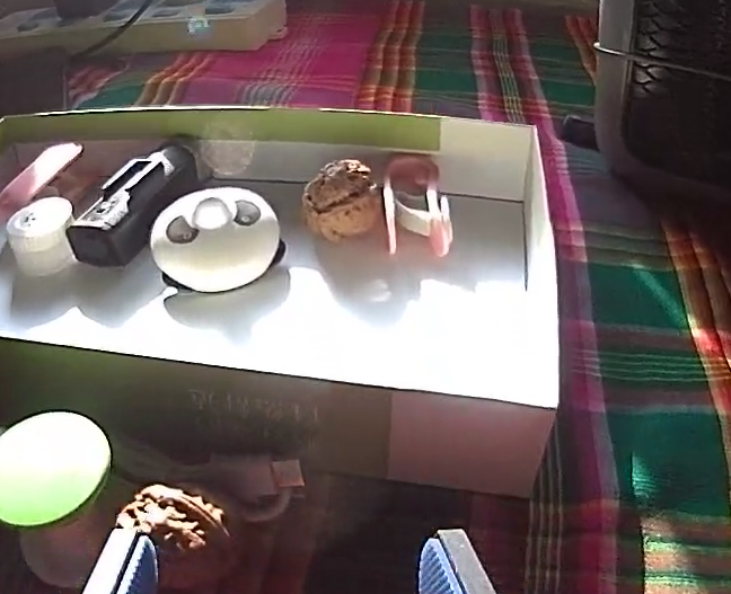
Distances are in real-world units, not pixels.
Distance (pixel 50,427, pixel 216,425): 4.2 centimetres
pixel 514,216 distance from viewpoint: 27.0 centimetres
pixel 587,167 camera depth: 30.9 centimetres
